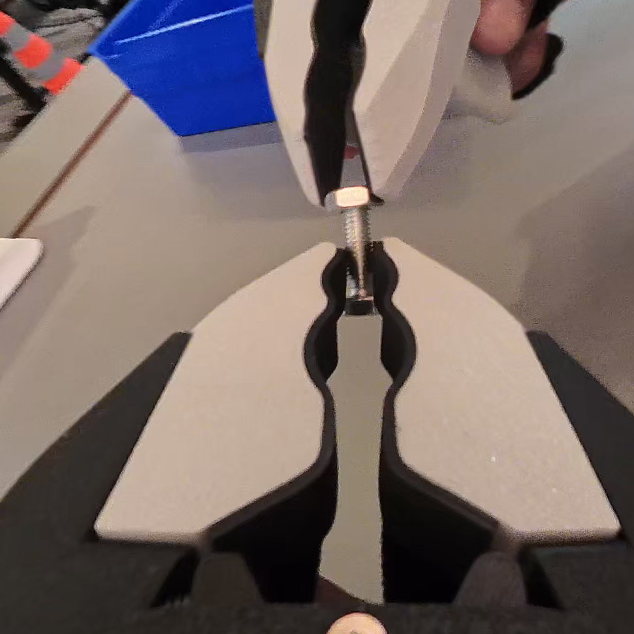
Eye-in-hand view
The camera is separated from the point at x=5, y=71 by 107.2 in.
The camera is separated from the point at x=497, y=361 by 3.4 in.
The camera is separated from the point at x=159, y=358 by 3.6 in.
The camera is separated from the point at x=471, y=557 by 2.7 in.
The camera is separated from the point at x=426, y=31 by 4.7 in.
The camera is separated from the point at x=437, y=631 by 2.0 in.
